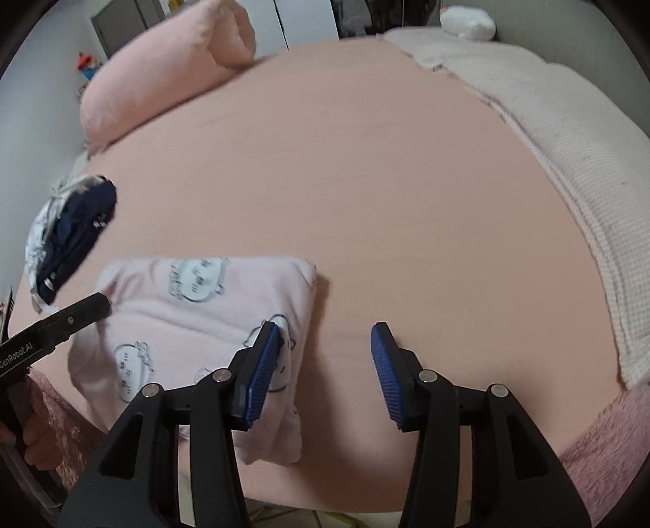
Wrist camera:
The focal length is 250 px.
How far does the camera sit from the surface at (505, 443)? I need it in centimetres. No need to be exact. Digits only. 4
